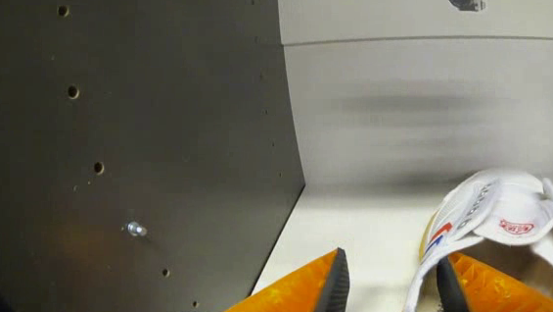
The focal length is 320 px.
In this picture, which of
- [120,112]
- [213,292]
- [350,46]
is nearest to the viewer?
[120,112]

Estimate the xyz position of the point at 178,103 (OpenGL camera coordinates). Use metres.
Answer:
(-0.048, 0.026, -0.147)

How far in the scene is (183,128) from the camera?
0.152 m

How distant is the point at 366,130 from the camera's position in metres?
0.259

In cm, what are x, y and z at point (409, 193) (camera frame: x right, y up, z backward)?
(11.2, -4.0, -25.9)

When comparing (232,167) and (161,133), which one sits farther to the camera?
(232,167)

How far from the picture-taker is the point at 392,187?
10.77 inches

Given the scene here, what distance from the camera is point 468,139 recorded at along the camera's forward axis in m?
0.230

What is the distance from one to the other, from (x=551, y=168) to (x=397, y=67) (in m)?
0.185

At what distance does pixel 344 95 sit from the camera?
0.250m

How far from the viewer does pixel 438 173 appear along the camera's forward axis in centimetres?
25.5

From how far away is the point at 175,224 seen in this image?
0.477ft

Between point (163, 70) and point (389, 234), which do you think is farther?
point (389, 234)

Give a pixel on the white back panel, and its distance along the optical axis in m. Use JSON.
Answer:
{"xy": [453, 97], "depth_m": 0.217}

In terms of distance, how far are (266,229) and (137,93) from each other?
0.484ft

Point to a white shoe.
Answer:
(506, 208)

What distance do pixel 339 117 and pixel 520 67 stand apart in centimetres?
15.7

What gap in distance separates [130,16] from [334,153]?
214mm

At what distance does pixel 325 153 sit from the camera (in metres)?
0.284
